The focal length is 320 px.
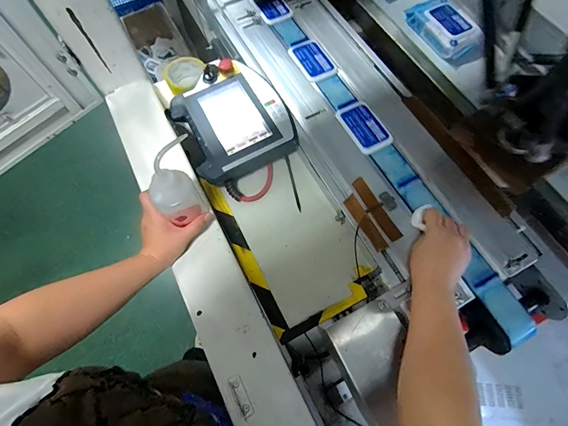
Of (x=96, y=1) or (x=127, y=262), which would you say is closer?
(x=127, y=262)

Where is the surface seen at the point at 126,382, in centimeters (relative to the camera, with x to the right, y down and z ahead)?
(-14.5, 15.6, 29.4)

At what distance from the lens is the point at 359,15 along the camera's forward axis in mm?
844

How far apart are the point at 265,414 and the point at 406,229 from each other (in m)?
0.353

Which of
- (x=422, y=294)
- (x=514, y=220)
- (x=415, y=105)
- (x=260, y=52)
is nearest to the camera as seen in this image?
(x=422, y=294)

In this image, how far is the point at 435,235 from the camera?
1.508 feet

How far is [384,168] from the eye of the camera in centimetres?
58.7

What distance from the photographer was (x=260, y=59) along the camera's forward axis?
708 millimetres

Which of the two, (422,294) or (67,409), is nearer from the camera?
(67,409)

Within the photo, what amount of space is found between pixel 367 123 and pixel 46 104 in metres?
0.588

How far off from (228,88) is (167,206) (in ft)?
1.004

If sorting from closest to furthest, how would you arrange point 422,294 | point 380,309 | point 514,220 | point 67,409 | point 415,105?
point 67,409
point 422,294
point 380,309
point 514,220
point 415,105

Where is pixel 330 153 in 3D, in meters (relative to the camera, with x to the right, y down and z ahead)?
(0.086, -0.110, 0.596)

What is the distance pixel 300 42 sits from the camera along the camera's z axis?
704 mm

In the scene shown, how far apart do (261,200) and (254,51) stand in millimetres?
361

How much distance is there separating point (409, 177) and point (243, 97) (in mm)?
349

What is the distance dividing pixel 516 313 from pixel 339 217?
308mm

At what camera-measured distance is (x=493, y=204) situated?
1.803 ft

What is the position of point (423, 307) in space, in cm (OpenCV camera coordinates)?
(18.3, 12.3, 41.8)

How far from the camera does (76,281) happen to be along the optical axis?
0.411 meters

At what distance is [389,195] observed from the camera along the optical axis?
1.830 ft

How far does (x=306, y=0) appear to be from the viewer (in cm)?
75.8

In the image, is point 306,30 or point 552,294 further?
point 306,30
